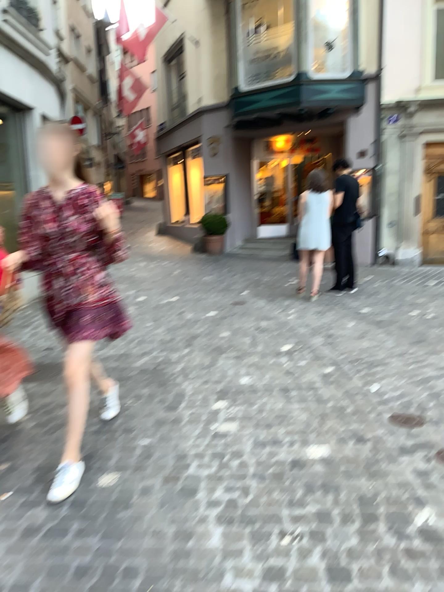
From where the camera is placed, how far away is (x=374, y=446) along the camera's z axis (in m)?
2.60

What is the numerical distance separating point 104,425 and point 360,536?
1.60m

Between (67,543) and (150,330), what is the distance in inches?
118

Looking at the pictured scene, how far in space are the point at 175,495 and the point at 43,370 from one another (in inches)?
74.6

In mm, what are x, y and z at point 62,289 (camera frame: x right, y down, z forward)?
(-831, -2, 2598)

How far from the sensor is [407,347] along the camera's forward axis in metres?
4.25

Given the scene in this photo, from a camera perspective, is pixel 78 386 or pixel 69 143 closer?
pixel 69 143

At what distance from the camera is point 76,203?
2516mm

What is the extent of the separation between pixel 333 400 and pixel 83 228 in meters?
1.89

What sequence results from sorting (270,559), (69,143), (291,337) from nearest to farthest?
(270,559)
(69,143)
(291,337)

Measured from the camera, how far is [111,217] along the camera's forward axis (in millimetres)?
2508

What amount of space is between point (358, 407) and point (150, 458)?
4.40ft

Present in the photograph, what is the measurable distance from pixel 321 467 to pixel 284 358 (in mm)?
1684

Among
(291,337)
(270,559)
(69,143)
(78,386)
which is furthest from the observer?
(291,337)

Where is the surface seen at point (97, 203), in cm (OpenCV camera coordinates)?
(-63, -43, 250)

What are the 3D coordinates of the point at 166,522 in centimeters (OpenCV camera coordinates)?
(-23, 96, 205)

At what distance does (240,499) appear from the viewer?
219 cm

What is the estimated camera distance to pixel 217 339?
15.1 ft

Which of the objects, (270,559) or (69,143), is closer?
(270,559)

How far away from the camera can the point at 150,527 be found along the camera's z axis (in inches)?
79.5

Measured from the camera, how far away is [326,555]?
1840mm

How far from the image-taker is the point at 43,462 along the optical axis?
8.26 ft
